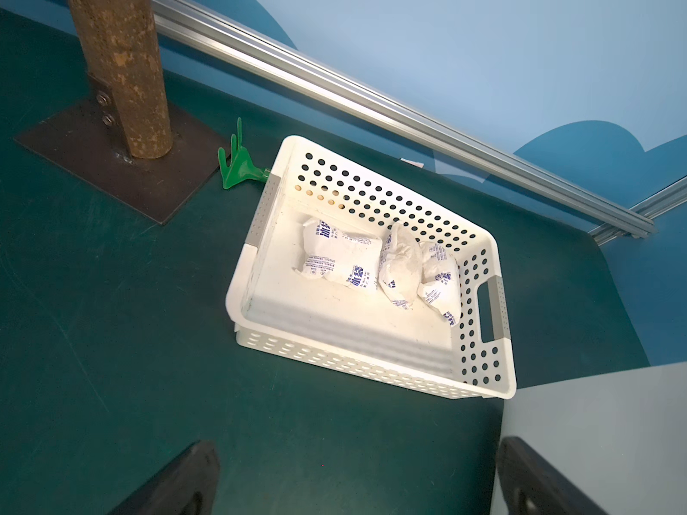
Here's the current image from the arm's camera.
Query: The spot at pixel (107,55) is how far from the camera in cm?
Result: ~23.5 cm
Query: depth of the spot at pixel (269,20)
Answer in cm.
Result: ~38.9 cm
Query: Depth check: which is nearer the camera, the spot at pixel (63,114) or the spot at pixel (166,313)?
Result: the spot at pixel (166,313)
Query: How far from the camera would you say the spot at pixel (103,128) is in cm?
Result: ~32.8 cm
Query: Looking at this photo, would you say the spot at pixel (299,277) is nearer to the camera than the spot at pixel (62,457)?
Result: no
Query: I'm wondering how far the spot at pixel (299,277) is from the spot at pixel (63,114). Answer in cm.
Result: ~28.2 cm
